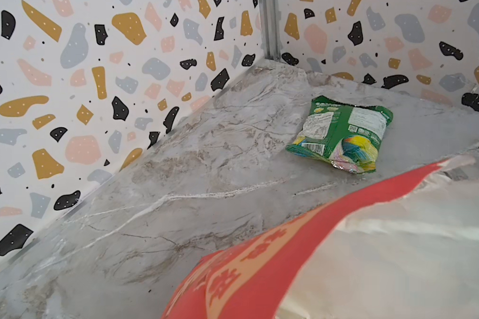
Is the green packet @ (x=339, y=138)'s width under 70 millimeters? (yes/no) No
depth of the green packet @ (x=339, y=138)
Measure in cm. Its depth is about 48 centimeters.
